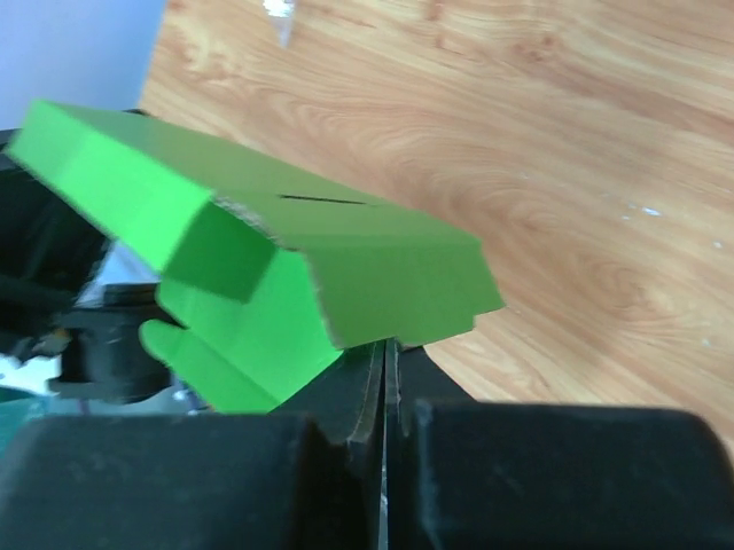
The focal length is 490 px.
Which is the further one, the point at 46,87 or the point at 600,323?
the point at 46,87

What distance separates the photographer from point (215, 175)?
129 mm

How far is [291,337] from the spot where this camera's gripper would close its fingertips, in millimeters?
76

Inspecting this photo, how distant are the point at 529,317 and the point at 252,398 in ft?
0.608

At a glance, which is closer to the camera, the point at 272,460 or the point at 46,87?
the point at 272,460

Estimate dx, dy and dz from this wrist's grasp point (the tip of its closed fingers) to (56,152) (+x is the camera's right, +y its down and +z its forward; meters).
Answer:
(-0.096, -0.055, 0.006)

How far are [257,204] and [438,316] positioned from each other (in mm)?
55

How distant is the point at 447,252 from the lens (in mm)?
140

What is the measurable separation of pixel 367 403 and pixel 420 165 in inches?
11.69

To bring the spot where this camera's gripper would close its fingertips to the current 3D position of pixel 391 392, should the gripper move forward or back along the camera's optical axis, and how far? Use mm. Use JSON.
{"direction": "back", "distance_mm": 59}

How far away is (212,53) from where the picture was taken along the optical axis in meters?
0.485

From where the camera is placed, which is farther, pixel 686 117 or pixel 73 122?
pixel 686 117

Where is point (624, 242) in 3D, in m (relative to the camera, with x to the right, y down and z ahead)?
(0.153, -0.019, 0.285)

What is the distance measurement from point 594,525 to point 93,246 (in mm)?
225

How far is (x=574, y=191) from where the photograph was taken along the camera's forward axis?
300 millimetres

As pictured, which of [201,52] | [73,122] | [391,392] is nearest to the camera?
[391,392]

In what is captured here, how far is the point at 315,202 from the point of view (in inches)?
5.50

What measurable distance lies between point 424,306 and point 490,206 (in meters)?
0.222

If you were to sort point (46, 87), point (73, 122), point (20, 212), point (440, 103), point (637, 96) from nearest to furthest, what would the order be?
point (73, 122)
point (20, 212)
point (637, 96)
point (440, 103)
point (46, 87)

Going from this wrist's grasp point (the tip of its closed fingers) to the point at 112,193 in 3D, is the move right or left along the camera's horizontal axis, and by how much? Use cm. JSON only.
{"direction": "left", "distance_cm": 6.6}

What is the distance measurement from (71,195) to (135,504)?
0.135m

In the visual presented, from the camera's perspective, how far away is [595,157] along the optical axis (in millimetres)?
292

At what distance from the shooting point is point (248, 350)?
23.3 cm

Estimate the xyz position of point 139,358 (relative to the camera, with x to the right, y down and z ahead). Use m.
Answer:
(-0.164, 0.060, 0.360)

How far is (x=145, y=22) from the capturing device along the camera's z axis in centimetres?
56.5

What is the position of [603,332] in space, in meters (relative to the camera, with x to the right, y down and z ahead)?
(0.144, 0.035, 0.293)

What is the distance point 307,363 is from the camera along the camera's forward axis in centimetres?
21.2
